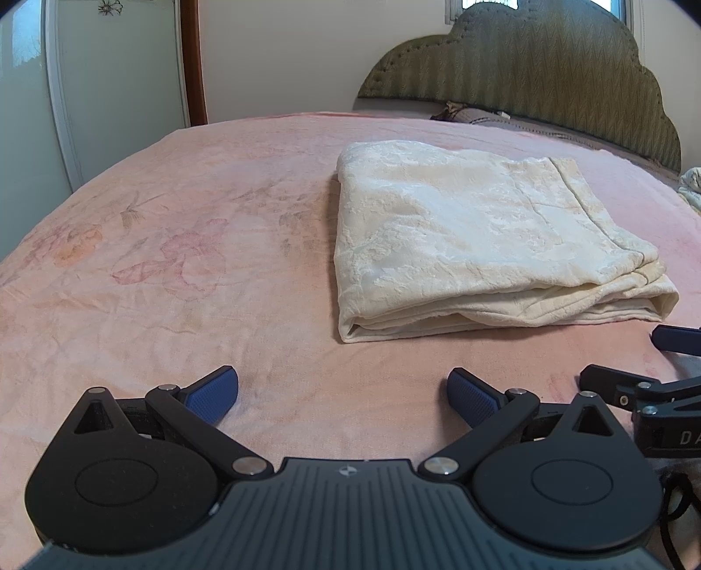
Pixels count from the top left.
In this image, the depth of the surface at (x=535, y=290) is roughly 160 mm.
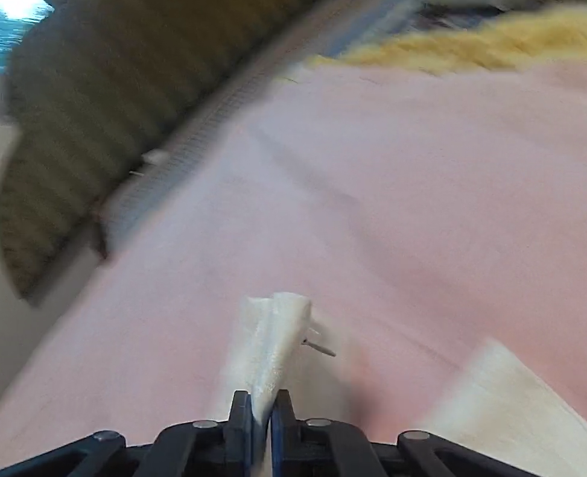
In this image, the depth of the surface at (x=417, y=261) is roughly 260 mm.
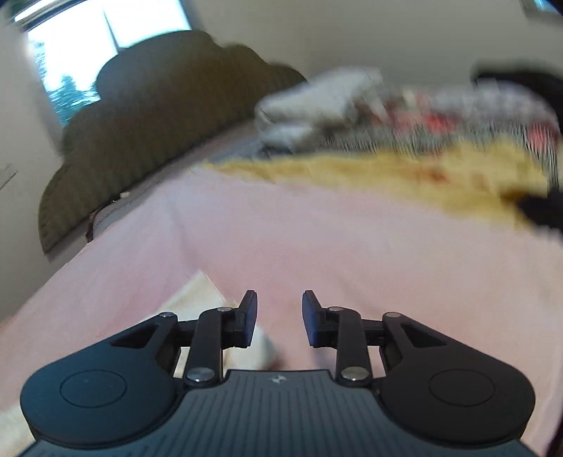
In this image, the depth of the surface at (x=283, y=290) is roughly 267 mm.
